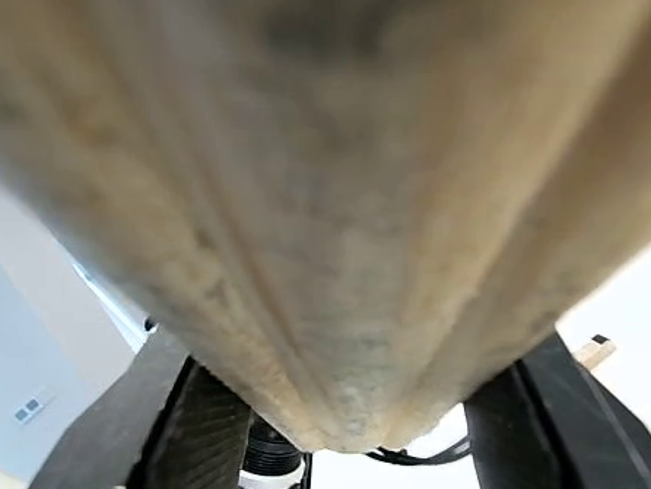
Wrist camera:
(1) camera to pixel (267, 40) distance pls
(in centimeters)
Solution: 3.8 centimeters.
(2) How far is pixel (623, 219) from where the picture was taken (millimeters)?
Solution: 47 millimeters.
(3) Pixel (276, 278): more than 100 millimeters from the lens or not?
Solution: No.
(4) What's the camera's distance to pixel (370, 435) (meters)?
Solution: 0.087 meters.
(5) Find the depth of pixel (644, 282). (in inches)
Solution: 17.5 inches.
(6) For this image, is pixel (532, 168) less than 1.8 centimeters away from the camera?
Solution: No.
